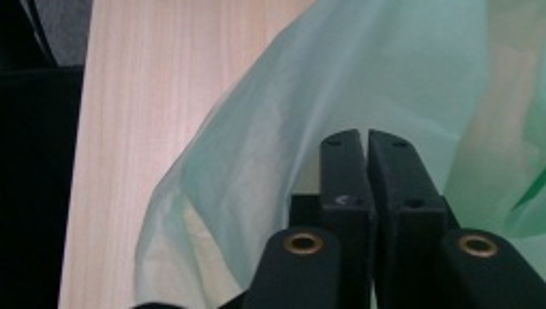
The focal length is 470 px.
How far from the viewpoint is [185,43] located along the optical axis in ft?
0.919

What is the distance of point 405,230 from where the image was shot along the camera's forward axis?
0.074 metres

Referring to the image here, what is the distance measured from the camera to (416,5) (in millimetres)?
152

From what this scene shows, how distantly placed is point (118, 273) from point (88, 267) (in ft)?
0.051

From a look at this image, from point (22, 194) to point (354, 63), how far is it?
0.987ft

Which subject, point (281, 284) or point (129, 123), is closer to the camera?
point (281, 284)

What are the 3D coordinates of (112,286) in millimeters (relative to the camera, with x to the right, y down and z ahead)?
(-79, 65, 244)

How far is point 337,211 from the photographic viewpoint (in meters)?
0.078

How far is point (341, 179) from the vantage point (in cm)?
8.8

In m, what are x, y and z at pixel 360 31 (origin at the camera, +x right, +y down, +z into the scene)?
(0.027, -0.038, 0.142)

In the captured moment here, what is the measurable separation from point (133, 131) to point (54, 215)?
13.4cm

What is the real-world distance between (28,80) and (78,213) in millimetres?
197

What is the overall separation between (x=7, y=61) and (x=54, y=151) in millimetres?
241

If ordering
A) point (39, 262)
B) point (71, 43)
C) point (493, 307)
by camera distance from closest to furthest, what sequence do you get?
point (493, 307)
point (39, 262)
point (71, 43)

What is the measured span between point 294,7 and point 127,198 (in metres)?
0.148

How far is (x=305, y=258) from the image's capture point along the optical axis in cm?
6.8

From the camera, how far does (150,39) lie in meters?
0.282

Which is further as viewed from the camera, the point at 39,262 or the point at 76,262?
the point at 39,262

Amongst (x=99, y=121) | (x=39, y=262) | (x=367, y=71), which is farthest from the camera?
(x=39, y=262)

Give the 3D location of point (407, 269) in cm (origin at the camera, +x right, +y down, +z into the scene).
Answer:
(2.2, 1.9, 7.6)

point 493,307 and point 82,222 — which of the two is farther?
point 82,222

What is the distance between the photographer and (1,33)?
0.495 m

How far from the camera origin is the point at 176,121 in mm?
267
